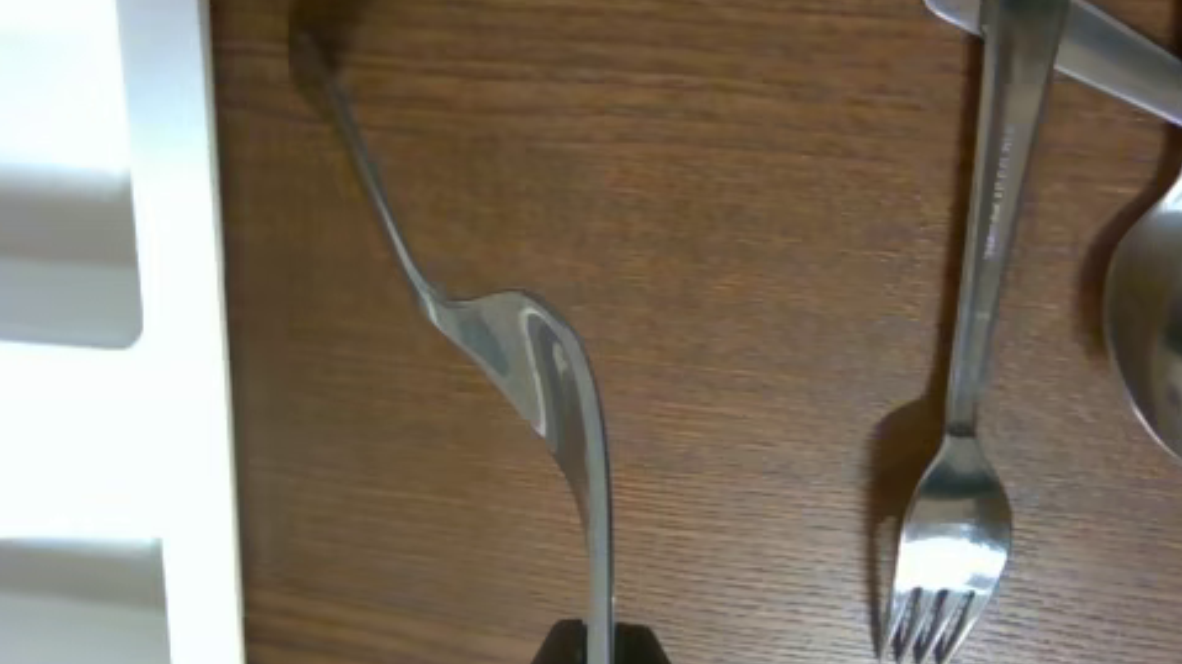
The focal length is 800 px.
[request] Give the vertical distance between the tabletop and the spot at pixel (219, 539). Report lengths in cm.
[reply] 4.8
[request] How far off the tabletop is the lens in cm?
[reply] 20.5
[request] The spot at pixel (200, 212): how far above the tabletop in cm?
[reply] 4.8
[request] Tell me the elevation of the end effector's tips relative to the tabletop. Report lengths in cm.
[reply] 12.0
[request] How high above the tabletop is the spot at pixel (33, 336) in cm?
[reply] 4.3
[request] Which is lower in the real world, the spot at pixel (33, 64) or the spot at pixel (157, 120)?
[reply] spot at pixel (33, 64)
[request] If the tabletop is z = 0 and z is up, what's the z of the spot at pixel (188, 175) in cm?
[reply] 4.8
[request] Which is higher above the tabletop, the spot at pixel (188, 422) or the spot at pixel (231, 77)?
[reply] spot at pixel (188, 422)
